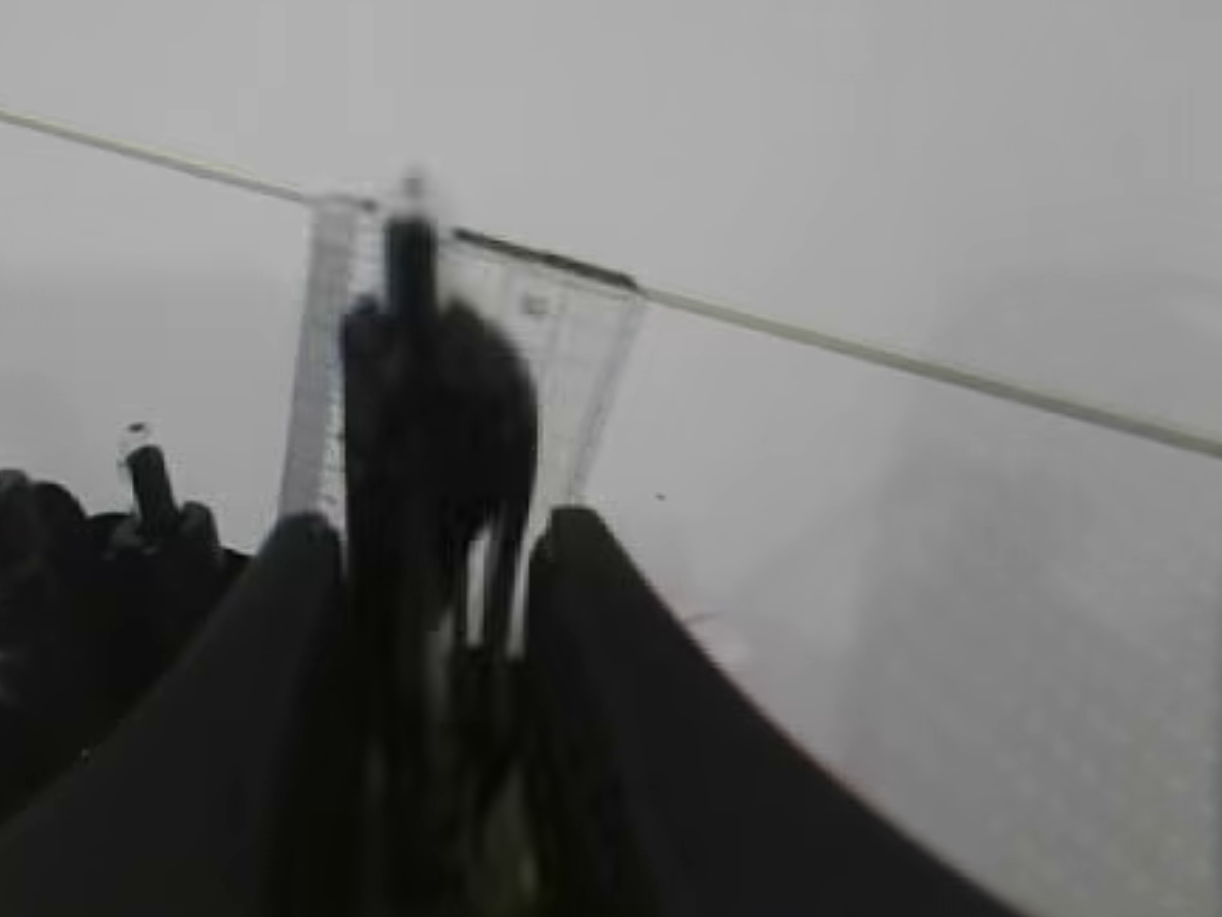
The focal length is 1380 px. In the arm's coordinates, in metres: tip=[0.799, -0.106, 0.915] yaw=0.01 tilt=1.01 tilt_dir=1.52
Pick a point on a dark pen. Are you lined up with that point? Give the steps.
Dark pen: at (414, 375)
Where the gripper would land if it went straight down: (431, 552)
Gap right in the picture ≈ -0.004 m
Gap up in the picture ≈ 0.007 m
Picture right, in the arm's axes = (cos(yaw), sin(yaw)) = (cos(0.01), sin(0.01)) = (1.000, 0.010)
Picture up, in the arm's axes = (-sin(yaw), cos(yaw)) = (-0.010, 1.000)
Move = gap right × picture right + gap up × picture up = -0.004 × (1.000, 0.010) + 0.007 × (-0.010, 1.000) = (-0.004, 0.007) m
Target = tip + move = (0.799, -0.106) + (-0.004, 0.007) = (0.795, -0.099) m
Length of the move = √((-0.004)² + 0.007²) = 0.008 m
Lined up (within 0.02 m)? 0.008 < 0.02, so yes
